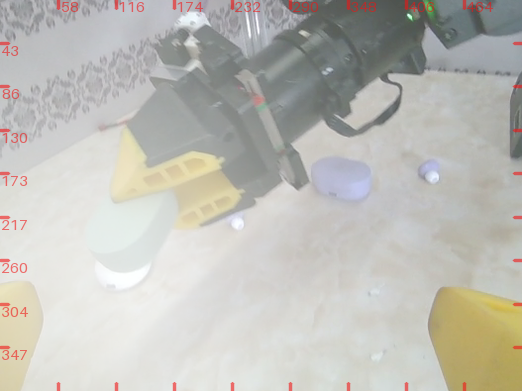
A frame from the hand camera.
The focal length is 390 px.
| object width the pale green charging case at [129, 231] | 4.5 cm |
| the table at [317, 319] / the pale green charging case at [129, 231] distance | 15.7 cm |
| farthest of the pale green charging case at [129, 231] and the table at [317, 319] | the table |
